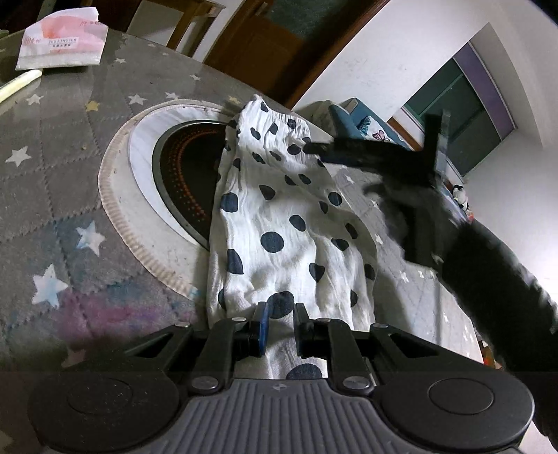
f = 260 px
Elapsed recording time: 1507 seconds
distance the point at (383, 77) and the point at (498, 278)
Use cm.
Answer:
221.2 cm
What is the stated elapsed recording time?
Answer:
1507 seconds
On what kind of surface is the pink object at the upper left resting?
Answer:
On a dark surface patterned with stars
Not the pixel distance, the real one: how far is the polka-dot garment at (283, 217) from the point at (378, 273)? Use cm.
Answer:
15.8 cm
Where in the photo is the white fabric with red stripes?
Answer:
The white fabric in the photo has dark spots rather than red stripes.
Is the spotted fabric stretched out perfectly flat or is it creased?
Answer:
The spotted fabric is creased, with visible folds.
